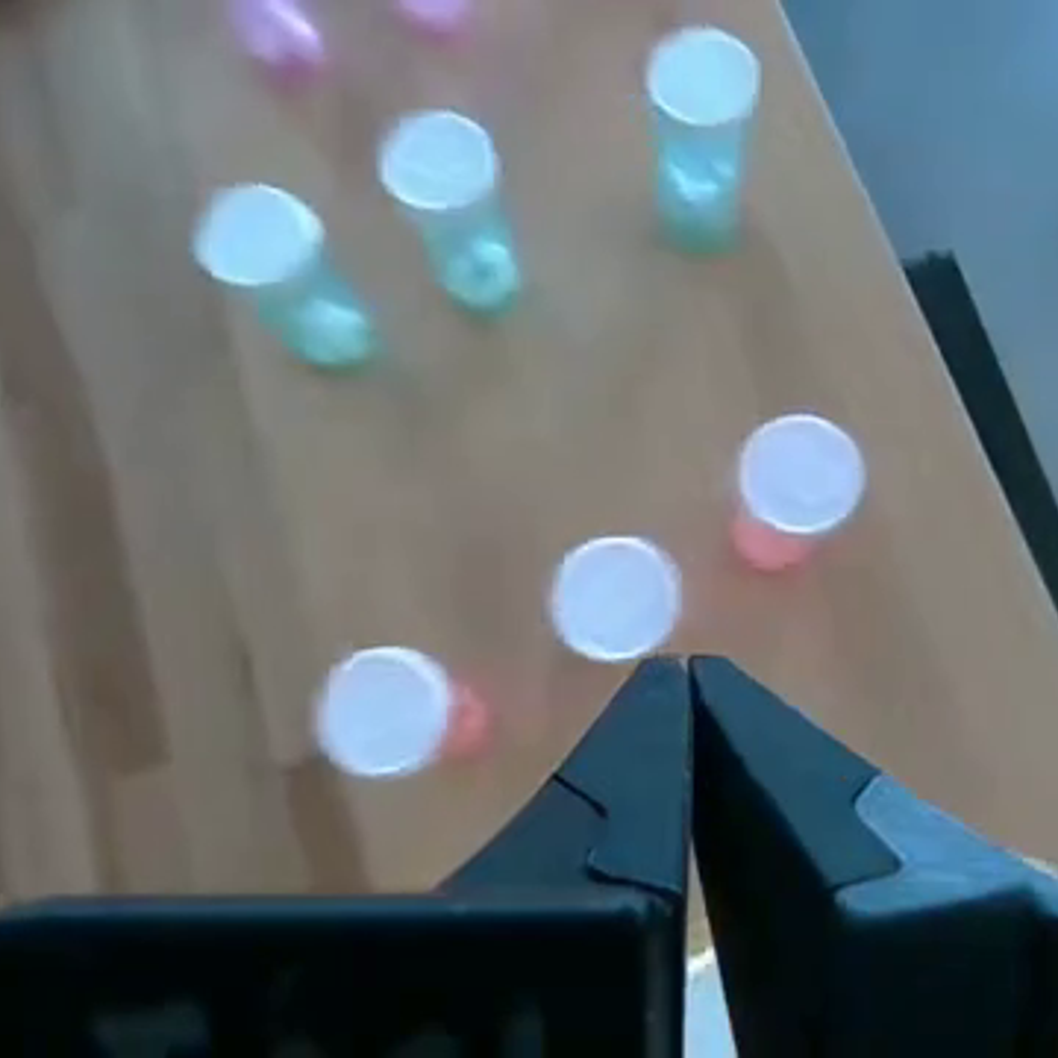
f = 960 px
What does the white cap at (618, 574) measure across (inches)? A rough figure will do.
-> 1 inch
